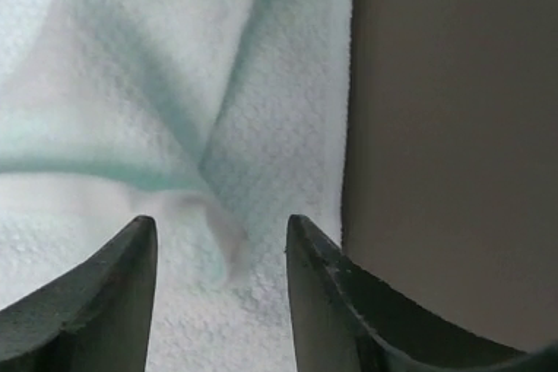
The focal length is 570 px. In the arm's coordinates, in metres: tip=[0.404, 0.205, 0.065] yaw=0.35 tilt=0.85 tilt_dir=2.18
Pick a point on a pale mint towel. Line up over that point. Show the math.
Pale mint towel: pixel (9, 73)
Going straight down, the gripper lands at: (261, 202)
Error right in the image ≈ -0.093 m
Error up in the image ≈ 0.045 m
Image right, in the arm's axes = (cos(yaw), sin(yaw)) = (cos(0.35), sin(0.35)) = (0.939, 0.343)
Image up, in the arm's axes = (-sin(yaw), cos(yaw)) = (-0.343, 0.939)
Move = error right × image right + error up × image up = -0.093 × (0.939, 0.343) + 0.045 × (-0.343, 0.939) = (-0.103, 0.010) m
Target = tip + move = (0.404, 0.205) + (-0.103, 0.010) = (0.301, 0.215) m
Length of the move = √((-0.103)² + 0.010²) = 0.103 m
Lined up already (within 0.02 m)? 0.103 ≥ 0.02, so no
